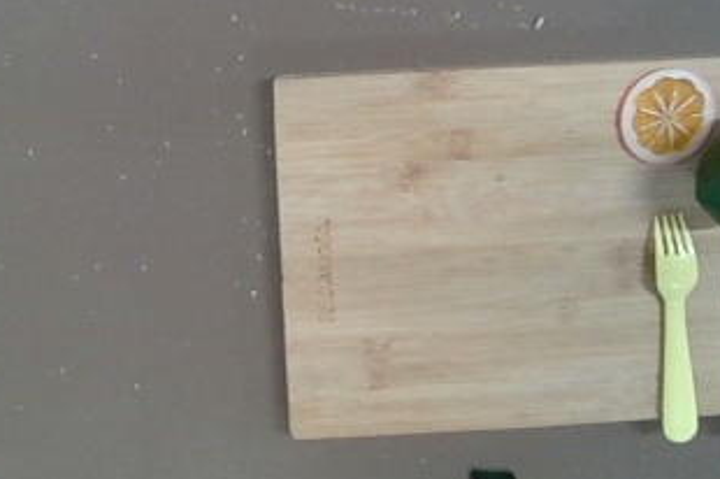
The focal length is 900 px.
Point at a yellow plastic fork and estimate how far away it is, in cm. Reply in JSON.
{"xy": [674, 259], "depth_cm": 54.9}
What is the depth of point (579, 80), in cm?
53.1
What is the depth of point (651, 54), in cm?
54.0
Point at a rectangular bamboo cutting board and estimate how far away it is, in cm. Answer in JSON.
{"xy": [468, 208], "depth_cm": 55.0}
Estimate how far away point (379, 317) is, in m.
0.567
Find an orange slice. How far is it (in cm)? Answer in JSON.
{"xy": [665, 119], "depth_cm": 53.3}
